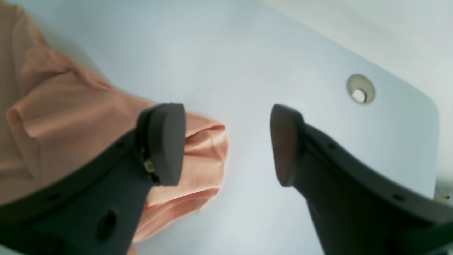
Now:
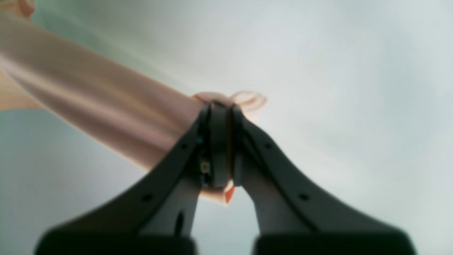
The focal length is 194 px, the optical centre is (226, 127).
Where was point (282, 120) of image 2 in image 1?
out of view
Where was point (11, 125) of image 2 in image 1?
out of view
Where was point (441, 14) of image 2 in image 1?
out of view
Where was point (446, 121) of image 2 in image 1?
out of view
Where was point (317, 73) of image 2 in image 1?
out of view
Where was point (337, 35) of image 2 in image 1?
out of view
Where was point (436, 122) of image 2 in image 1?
out of view
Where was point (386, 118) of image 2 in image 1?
out of view
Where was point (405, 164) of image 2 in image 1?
out of view
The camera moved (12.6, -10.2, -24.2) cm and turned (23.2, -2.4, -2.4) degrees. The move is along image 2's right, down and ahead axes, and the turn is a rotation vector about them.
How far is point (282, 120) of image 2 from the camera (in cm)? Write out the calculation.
Match in image 1: out of view, so can't triangulate
Depth by eye ≈ 67.3 cm
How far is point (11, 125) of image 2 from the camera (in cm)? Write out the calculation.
Match in image 1: out of view, so can't triangulate
Depth by eye ≈ 53.4 cm
